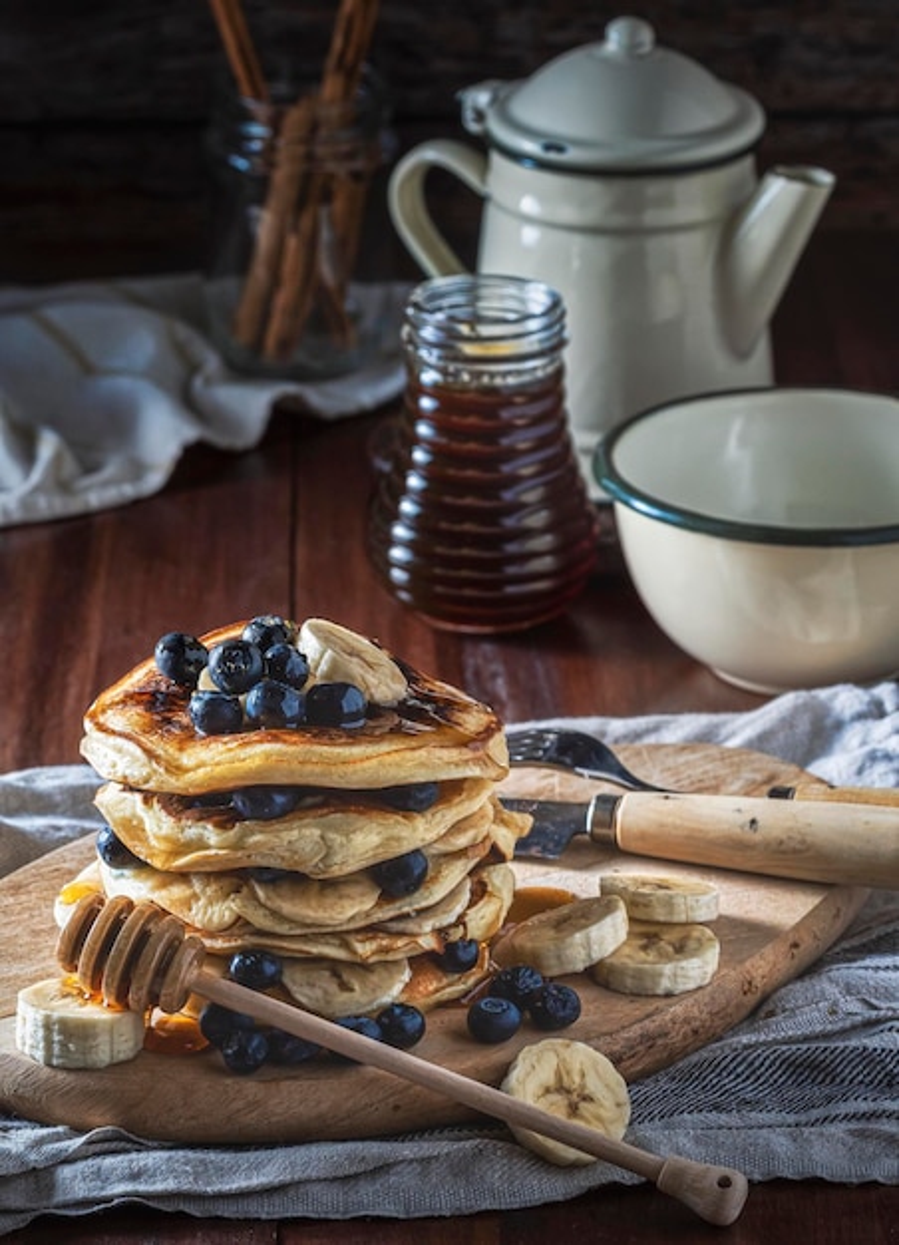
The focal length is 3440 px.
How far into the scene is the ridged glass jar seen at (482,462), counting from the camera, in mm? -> 1103 mm.
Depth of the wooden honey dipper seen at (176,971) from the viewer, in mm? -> I'd say 858 mm.
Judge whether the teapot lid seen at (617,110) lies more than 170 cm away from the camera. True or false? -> False.
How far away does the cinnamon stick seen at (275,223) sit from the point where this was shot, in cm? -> Roughly 125.5 cm from the viewpoint.
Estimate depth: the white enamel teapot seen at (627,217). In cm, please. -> Approximately 116.7 cm.
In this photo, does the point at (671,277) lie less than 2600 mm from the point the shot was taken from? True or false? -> True.
